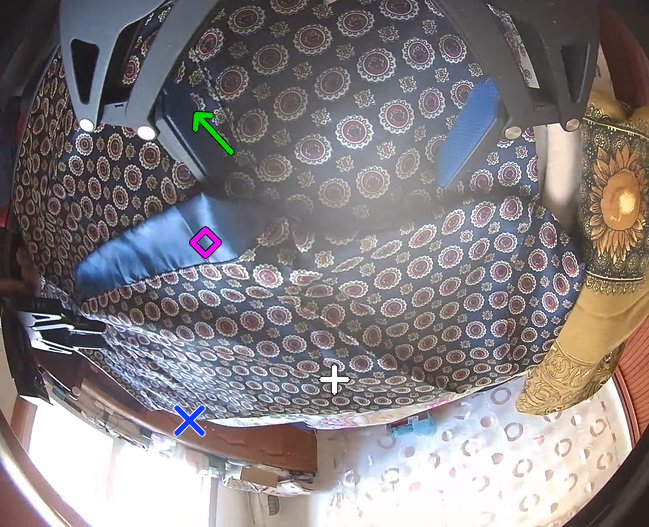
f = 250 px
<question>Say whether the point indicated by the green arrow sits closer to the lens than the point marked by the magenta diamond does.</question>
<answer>Yes.</answer>
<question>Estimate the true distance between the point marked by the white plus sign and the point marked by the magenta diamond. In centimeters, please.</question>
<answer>Best guess: 15 cm.</answer>
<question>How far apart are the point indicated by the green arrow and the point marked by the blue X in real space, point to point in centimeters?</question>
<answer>158 cm or so.</answer>
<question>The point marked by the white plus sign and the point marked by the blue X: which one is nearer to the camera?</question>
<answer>Should be the point marked by the white plus sign.</answer>
